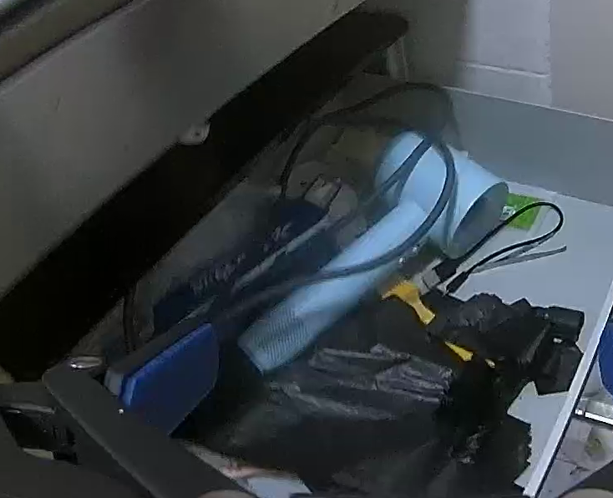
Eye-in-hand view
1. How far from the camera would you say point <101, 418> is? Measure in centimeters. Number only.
8.6
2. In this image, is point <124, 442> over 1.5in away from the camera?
Yes.
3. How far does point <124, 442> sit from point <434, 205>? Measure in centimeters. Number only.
41.7
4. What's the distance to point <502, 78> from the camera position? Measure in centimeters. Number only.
54.8
